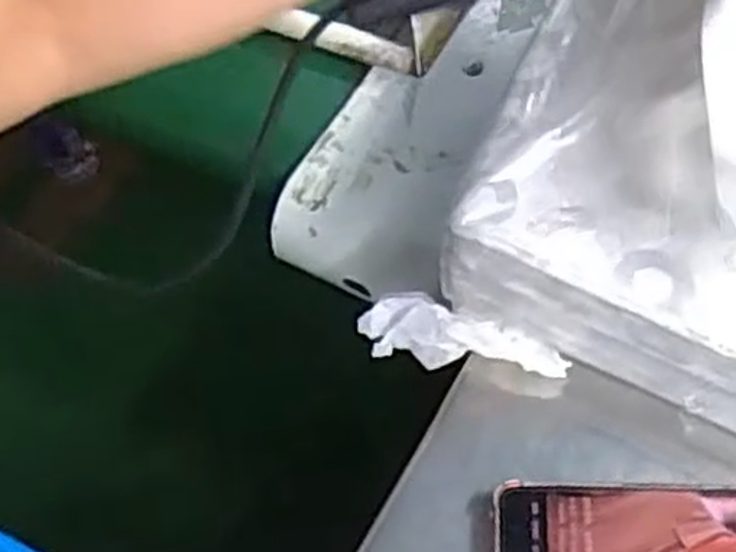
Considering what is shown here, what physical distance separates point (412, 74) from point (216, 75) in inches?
5.36

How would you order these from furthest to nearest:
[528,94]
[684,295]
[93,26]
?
1. [528,94]
2. [684,295]
3. [93,26]

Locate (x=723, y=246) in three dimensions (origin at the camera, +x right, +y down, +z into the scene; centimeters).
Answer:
(15.7, -1.3, 42.0)

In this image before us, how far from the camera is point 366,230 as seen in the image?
61.5 centimetres

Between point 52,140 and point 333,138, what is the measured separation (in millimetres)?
807

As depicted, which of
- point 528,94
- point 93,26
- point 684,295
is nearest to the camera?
point 93,26

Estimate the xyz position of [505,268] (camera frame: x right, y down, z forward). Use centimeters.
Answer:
(6.3, -0.4, 44.2)

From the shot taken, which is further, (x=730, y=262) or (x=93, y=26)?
(x=730, y=262)

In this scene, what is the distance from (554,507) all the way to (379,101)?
0.334 meters

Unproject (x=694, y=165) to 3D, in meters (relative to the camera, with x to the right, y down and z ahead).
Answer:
(0.147, -0.050, 0.429)

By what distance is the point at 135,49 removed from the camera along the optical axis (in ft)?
1.179

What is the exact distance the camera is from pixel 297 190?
2.060 feet

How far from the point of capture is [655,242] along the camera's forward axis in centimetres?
42.4

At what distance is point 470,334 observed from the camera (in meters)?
0.469

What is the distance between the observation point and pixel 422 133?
0.642 meters

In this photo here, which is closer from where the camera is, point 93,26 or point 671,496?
point 93,26

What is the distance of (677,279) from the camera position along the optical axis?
0.416 metres

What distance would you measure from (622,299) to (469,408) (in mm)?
134

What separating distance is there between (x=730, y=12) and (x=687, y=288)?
11.7 centimetres

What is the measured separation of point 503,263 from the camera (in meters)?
0.441

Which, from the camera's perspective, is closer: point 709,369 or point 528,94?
point 709,369

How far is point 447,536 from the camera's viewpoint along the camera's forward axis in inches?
17.19

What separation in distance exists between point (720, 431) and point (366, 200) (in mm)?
273
